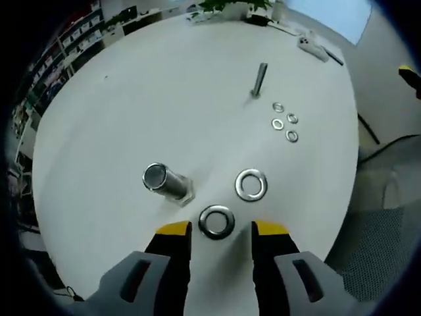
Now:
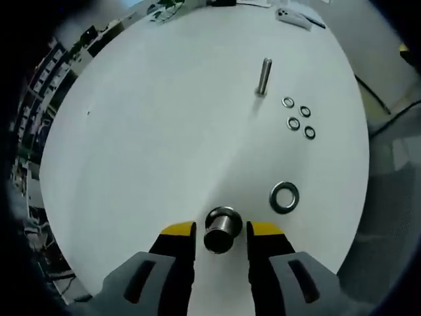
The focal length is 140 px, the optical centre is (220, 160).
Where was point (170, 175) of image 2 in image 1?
[155, 138]
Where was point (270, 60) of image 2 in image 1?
[265, 64]
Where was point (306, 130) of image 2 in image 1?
[290, 134]
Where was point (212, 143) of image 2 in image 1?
[198, 122]
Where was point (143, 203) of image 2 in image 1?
[123, 157]
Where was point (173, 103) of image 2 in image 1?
[179, 86]
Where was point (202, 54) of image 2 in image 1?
[217, 57]
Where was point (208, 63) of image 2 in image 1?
[219, 64]
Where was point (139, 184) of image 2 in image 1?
[127, 141]
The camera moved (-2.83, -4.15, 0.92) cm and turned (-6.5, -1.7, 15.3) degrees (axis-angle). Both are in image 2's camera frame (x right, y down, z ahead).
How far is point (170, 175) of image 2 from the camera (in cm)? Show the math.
Same point in image 1: (155, 138)
Lens distortion: too large to triangulate
Depth by eye ≈ 15.6 cm
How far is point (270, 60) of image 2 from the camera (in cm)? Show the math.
Same point in image 1: (265, 64)
Lens distortion: too large to triangulate
Depth by eye ≈ 11.5 cm
